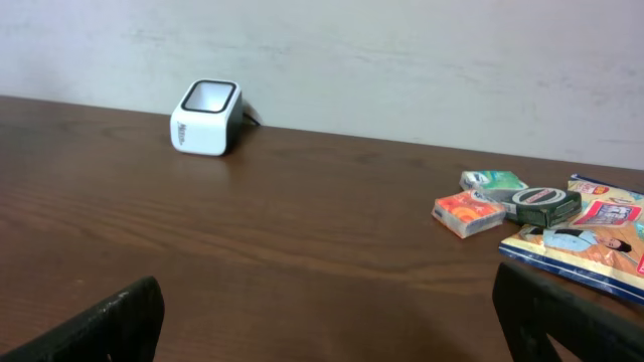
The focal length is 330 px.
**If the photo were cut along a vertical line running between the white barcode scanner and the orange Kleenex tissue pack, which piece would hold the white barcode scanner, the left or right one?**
left

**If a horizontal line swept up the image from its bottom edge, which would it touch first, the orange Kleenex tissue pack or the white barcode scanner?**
the orange Kleenex tissue pack

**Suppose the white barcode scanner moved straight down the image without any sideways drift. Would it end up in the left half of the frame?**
yes

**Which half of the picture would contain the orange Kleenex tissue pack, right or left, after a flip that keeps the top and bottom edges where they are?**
left

